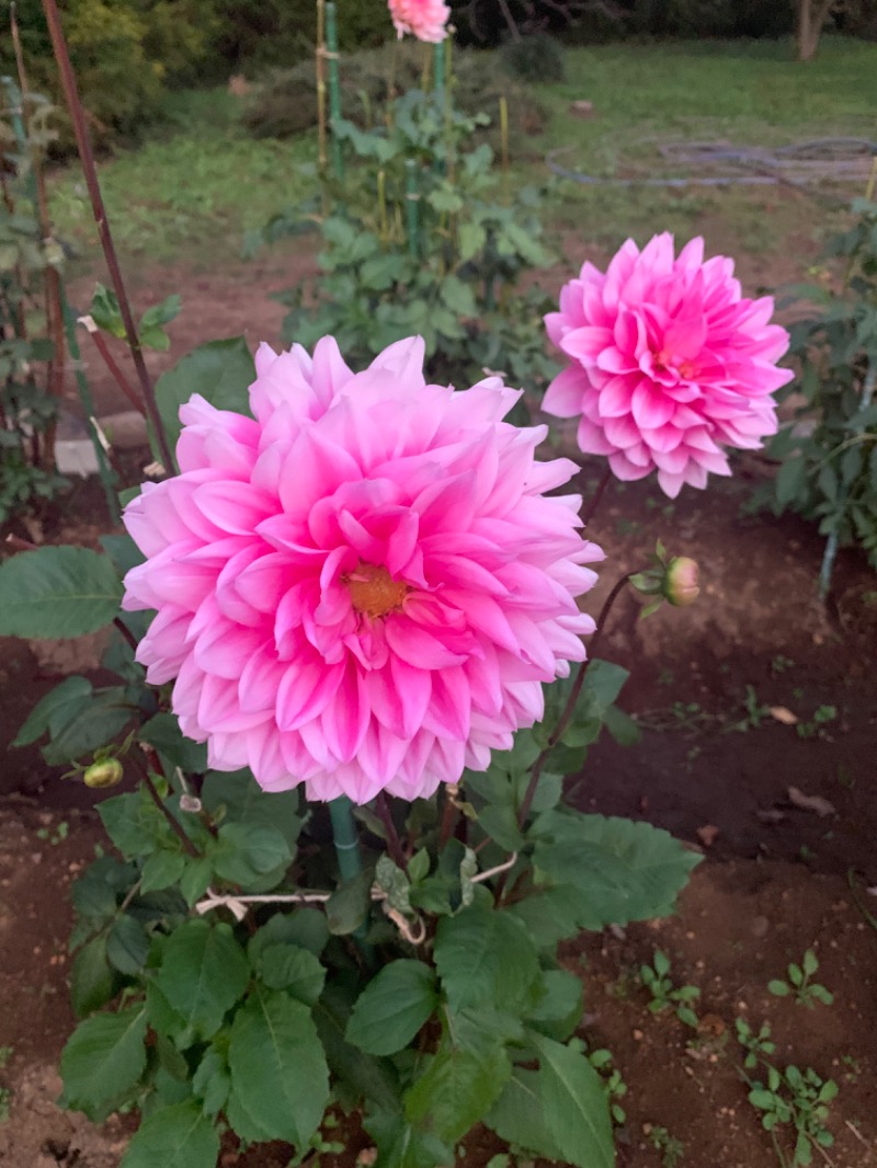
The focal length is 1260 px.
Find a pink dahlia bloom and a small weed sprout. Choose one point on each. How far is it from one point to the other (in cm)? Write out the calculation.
Pink dahlia bloom: pixel (360, 576), depth ≈ 54.6 cm
Small weed sprout: pixel (611, 1083), depth ≈ 85.7 cm
Offset across the image ≈ 37.5 cm
Depth offset = 85.7 − 54.6 = 31.1 cm
Total distance = √(offset across the image² + depth offset²) = √(37.5² + 31.1²) = 48.7 cm
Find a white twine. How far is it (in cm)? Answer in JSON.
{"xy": [320, 899], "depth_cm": 73.3}
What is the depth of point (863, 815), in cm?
107.8
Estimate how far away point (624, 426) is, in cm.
72.0
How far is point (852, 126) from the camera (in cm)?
115.3
